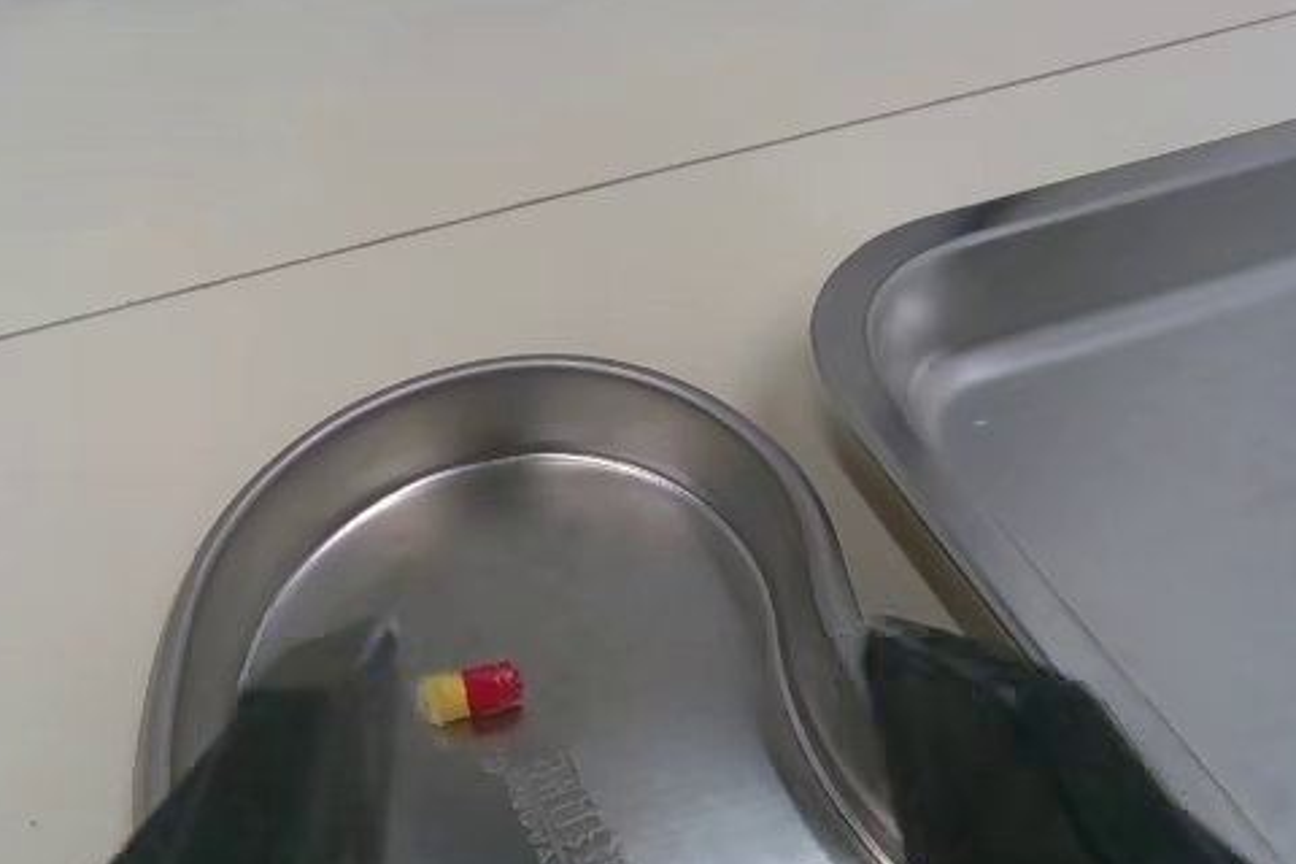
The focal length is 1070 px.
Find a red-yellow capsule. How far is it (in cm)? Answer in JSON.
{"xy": [476, 692], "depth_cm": 17.8}
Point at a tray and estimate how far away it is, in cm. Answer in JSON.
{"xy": [1124, 382], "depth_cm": 23.0}
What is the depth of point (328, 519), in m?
0.199
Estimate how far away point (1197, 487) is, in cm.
21.1
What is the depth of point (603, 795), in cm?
16.8
